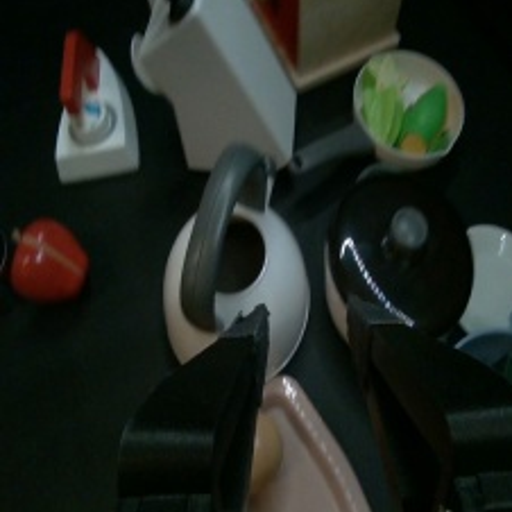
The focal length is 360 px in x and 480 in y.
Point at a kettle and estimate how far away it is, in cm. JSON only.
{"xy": [236, 254], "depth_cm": 27.1}
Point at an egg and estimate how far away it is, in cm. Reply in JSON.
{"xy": [266, 463], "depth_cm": 23.3}
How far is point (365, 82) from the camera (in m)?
0.38
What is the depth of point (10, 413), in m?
0.27
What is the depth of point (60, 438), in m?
0.27
